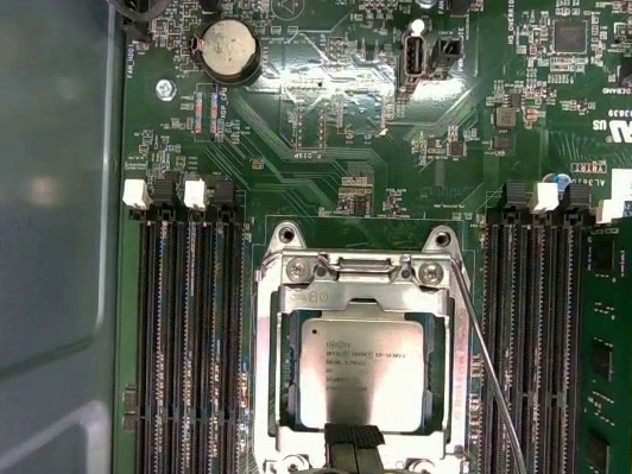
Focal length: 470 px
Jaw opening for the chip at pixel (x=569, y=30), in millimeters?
11 millimetres.
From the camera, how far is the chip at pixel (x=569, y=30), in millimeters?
167 millimetres.
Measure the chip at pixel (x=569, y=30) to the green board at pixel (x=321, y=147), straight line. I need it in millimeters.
99 millimetres.
